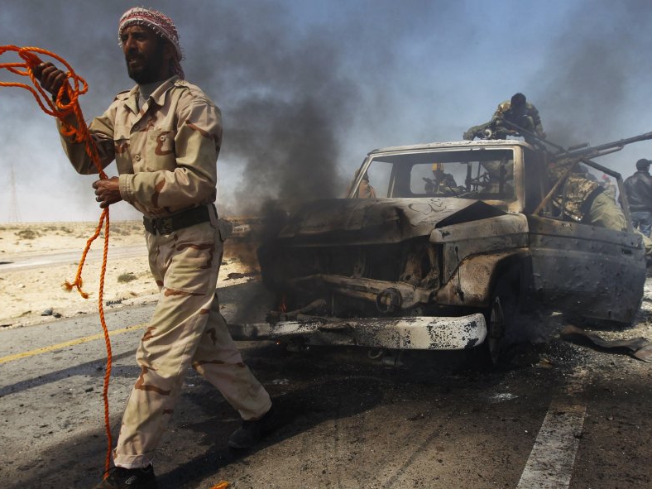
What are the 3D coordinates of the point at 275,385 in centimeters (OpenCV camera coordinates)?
(-34, 95, 345)

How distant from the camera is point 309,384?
346cm

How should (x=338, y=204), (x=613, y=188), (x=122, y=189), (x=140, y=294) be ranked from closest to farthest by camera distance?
(x=122, y=189) → (x=338, y=204) → (x=613, y=188) → (x=140, y=294)

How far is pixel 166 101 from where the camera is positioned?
236 cm

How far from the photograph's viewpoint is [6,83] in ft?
7.36

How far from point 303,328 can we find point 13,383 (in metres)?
2.25

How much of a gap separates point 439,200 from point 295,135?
10.1 feet

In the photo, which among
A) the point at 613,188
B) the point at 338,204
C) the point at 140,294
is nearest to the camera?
the point at 338,204

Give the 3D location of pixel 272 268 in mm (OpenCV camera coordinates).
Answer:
(-412, 186, 3978)

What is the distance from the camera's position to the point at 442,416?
283cm

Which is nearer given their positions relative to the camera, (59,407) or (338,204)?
(59,407)

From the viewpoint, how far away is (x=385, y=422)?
278 cm

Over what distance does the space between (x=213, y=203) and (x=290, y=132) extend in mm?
4175

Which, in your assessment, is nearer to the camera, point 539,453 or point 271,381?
point 539,453

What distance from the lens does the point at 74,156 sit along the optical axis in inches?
97.3

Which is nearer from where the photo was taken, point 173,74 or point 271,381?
point 173,74

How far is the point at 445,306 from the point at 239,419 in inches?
55.7

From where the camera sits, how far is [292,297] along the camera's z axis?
13.0 ft

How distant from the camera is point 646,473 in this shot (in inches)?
85.1

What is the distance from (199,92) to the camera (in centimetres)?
238

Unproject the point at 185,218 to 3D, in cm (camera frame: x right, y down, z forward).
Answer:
(-63, -12, 232)

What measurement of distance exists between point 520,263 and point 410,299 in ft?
3.10

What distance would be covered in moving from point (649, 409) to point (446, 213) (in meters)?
1.63
